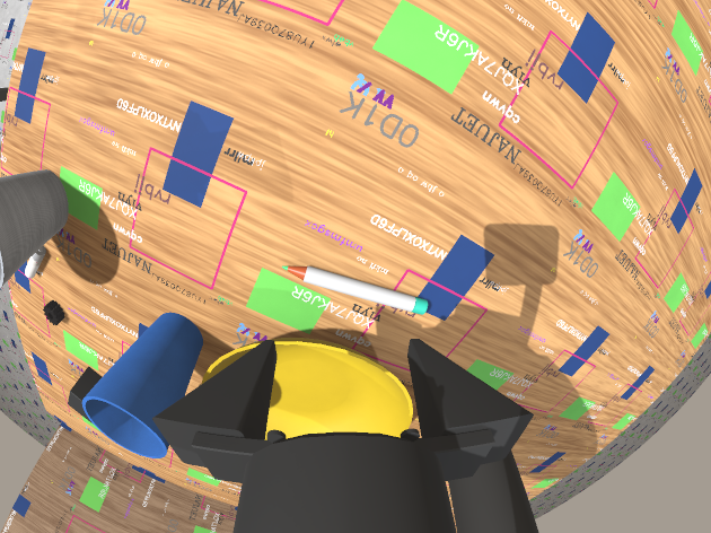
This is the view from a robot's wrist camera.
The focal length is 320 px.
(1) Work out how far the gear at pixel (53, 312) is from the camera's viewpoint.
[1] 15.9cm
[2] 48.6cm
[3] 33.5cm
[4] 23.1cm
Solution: 4
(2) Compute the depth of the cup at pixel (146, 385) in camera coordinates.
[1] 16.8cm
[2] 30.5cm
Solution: 1
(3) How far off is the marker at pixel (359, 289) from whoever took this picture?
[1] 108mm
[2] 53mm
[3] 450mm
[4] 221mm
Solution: 4
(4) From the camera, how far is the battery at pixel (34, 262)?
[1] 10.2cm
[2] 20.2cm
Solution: 2
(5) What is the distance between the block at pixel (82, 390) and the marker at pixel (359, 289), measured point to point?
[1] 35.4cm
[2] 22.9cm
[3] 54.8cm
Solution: 1
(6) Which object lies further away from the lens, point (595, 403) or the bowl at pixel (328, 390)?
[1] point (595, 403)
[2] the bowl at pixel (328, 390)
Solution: 1
